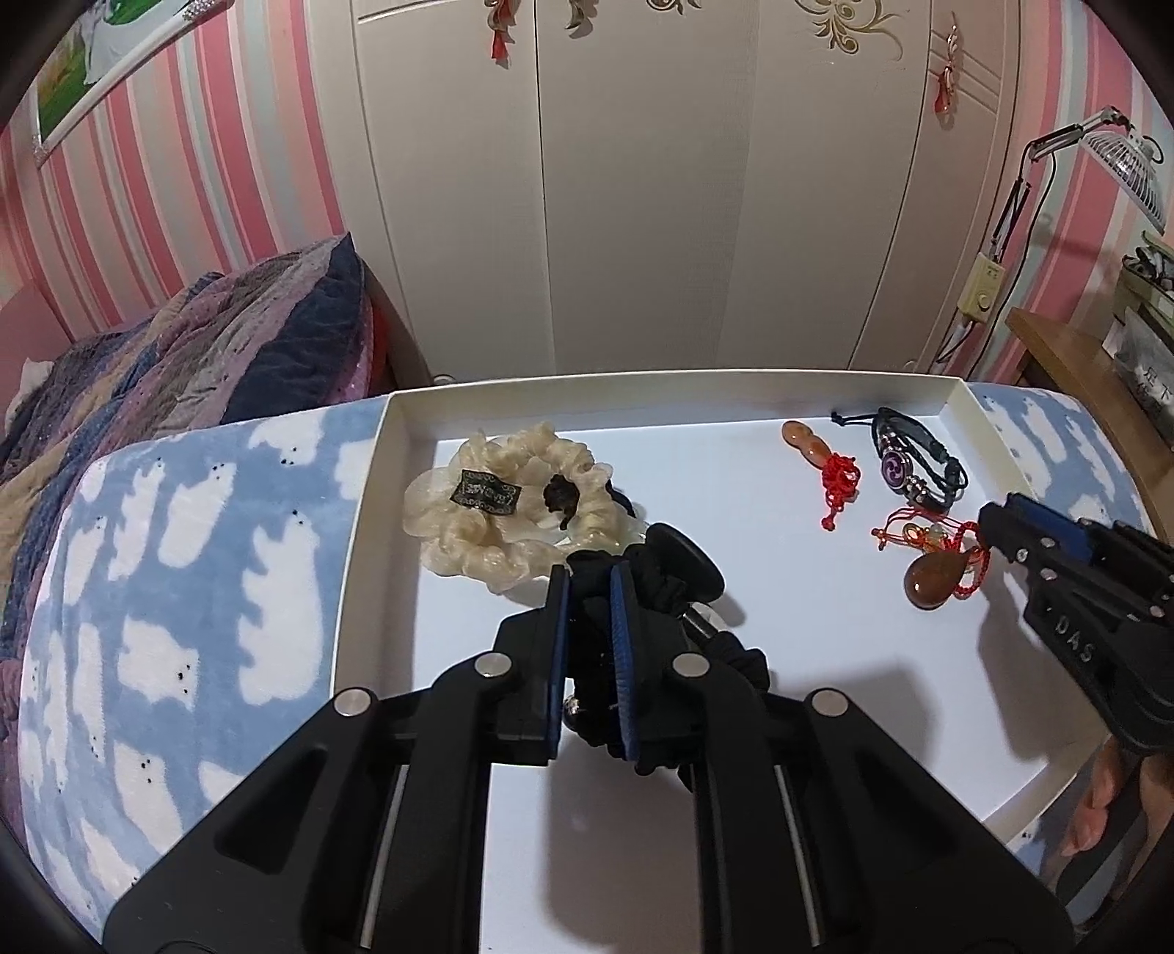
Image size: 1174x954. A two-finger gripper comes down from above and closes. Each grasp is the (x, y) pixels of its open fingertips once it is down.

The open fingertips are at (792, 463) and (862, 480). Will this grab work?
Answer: Yes

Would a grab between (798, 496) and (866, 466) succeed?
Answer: Yes

